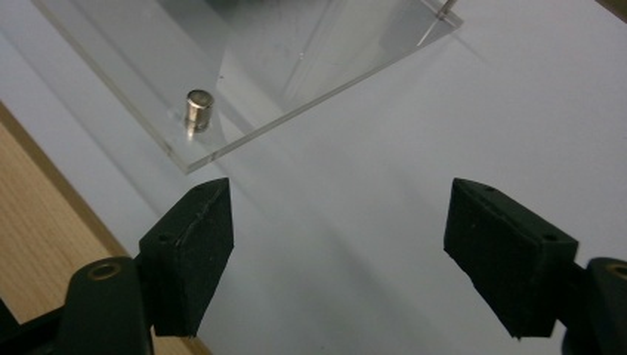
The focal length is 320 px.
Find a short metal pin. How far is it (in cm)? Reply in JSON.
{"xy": [198, 110], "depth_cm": 14.4}
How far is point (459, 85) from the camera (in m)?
0.211
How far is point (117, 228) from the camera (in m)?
0.128
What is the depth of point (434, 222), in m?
0.156
